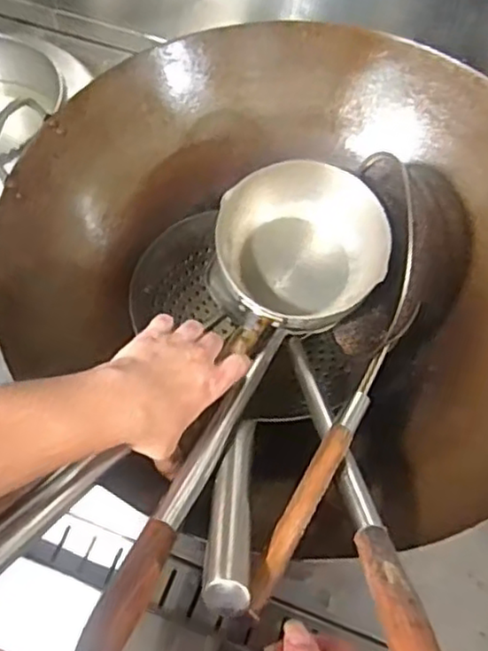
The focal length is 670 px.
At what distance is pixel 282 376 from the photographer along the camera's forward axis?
0.71 meters

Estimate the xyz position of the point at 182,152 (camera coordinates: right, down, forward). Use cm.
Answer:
(-7.4, -20.5, 79.6)

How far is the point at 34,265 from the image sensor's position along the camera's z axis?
2.158ft

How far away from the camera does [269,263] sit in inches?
30.37

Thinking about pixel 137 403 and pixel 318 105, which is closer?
pixel 137 403

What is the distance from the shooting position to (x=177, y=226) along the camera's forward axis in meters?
0.77

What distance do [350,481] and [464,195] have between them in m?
0.41

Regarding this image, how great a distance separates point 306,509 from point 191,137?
0.49m

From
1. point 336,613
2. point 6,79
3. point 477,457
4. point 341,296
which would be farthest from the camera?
point 6,79

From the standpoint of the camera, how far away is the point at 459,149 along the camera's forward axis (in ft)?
2.54

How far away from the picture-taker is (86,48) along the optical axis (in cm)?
109.5

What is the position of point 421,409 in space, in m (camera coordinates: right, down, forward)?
(0.182, 0.086, 0.701)

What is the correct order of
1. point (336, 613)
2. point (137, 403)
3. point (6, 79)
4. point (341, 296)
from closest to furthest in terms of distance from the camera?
point (137, 403) < point (336, 613) < point (341, 296) < point (6, 79)

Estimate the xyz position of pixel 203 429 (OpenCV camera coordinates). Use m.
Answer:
(-0.035, 0.089, 0.580)

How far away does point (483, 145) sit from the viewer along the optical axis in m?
0.76

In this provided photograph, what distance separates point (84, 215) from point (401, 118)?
1.280 feet

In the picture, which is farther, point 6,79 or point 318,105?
point 6,79

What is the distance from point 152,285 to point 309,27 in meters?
0.35

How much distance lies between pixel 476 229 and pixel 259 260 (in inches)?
9.77

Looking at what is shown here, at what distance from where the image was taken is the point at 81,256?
0.72 meters

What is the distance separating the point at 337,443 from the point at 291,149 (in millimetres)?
422

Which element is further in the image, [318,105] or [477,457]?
[318,105]

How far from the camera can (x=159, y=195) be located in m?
0.79
